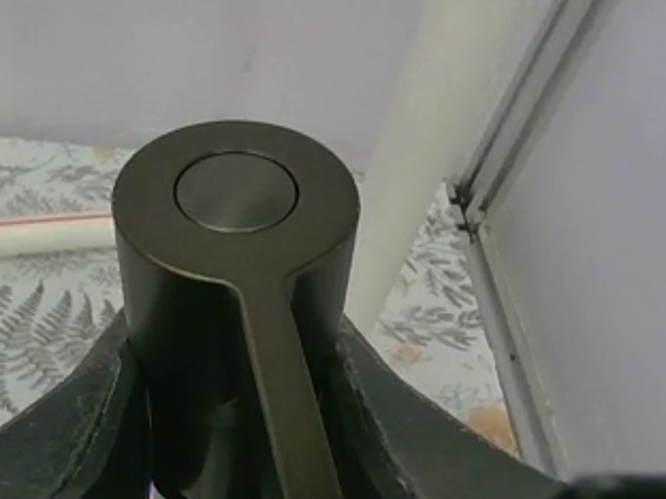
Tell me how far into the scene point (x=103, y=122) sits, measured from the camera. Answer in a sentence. I'd estimate 0.623 metres.
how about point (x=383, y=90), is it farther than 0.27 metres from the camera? Yes.
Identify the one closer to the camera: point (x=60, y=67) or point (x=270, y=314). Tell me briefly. point (x=270, y=314)
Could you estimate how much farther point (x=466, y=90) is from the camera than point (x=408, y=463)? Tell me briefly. Something like 0.148 metres.
